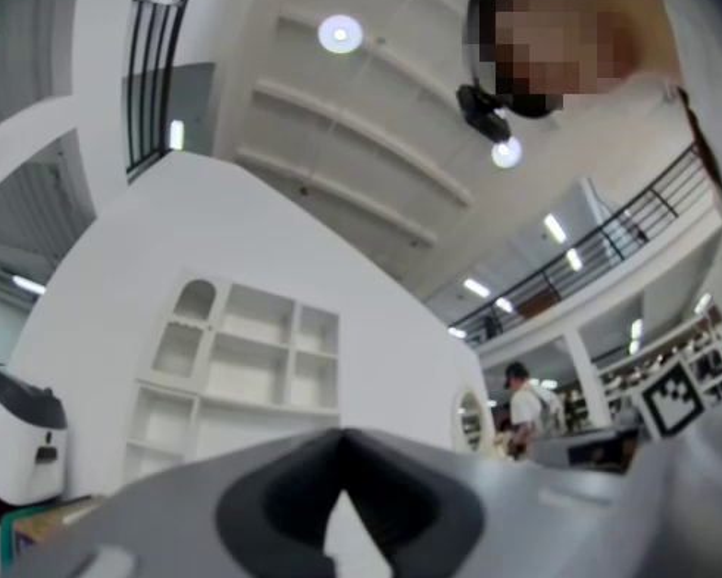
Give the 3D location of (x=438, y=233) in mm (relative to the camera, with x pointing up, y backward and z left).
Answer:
(1610, -6196, -2210)

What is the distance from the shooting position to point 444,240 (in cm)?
628.1

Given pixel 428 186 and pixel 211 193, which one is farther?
pixel 428 186

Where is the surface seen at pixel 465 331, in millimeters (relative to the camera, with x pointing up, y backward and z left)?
(-1139, -5912, -2955)

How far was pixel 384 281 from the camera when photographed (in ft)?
7.39

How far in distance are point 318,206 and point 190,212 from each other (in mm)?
3938

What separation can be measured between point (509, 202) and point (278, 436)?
6.32 m

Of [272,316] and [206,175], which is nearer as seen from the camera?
[272,316]

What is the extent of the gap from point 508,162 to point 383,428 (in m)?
4.46

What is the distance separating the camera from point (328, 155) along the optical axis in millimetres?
4498

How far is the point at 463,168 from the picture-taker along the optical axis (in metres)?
4.97

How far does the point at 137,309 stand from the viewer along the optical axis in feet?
2.86

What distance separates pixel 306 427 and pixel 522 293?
6.06 meters

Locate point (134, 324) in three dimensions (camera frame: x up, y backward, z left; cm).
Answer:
(-14.7, -82.3, 119.6)

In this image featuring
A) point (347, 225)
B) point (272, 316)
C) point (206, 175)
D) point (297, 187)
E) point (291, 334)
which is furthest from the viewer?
point (347, 225)

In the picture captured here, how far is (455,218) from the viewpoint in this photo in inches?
230.56

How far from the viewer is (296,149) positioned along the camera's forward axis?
4.31 m

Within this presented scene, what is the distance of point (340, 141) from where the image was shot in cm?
432.7

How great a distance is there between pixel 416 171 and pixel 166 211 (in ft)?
16.39

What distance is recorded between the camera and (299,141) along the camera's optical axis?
4213 millimetres

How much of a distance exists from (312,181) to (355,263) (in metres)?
3.48

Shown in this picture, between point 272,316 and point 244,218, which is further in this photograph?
point 244,218

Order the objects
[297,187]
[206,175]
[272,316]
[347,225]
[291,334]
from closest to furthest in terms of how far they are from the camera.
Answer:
[291,334] < [272,316] < [206,175] < [297,187] < [347,225]
